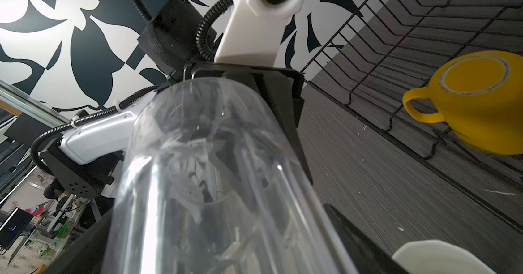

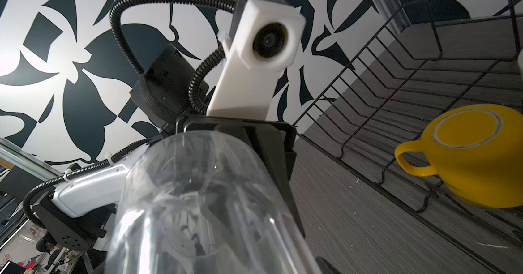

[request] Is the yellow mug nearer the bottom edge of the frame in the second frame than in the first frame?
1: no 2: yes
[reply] 2: yes
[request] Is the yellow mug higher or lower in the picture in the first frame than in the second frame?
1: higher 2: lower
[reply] 1: higher
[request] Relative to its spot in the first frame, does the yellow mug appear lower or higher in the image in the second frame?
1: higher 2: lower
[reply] 2: lower
